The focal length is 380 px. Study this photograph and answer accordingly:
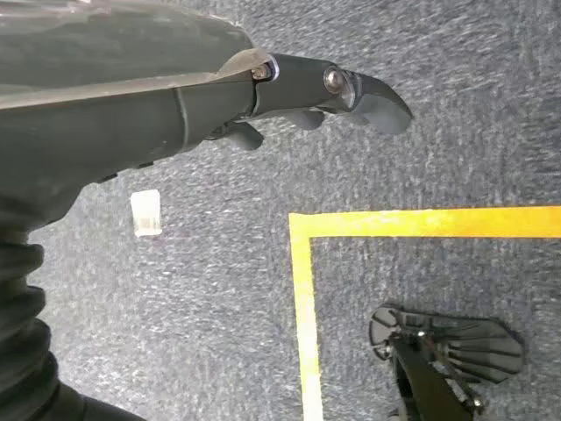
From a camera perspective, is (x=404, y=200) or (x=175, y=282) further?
(x=175, y=282)

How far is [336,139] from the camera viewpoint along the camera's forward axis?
636 mm

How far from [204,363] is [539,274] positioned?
69.0 cm

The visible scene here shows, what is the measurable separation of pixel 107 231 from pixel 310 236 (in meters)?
0.675

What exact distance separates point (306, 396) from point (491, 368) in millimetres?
337

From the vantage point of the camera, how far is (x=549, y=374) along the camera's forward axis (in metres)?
0.461

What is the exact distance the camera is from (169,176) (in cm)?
90.9

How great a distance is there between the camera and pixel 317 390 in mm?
676

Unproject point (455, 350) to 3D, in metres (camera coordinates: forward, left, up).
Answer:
(0.515, -0.247, -0.198)

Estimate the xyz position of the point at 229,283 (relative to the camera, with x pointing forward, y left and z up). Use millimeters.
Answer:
(803, 106, -154)

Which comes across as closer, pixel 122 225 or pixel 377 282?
pixel 377 282

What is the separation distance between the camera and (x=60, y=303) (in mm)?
1266

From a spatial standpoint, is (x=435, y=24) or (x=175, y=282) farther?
(x=175, y=282)

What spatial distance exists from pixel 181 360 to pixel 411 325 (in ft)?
1.909

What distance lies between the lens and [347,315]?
635mm

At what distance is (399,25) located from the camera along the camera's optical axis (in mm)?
564

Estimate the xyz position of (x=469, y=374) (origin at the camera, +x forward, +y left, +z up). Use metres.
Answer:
(0.505, -0.263, -0.228)

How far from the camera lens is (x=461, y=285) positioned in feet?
1.715

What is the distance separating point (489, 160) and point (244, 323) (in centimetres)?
54.4

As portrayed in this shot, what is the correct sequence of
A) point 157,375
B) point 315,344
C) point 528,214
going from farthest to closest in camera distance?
point 157,375
point 315,344
point 528,214

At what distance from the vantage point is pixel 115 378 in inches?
42.82

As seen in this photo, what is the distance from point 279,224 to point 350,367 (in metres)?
0.281

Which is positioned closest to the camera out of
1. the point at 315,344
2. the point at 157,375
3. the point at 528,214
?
the point at 528,214
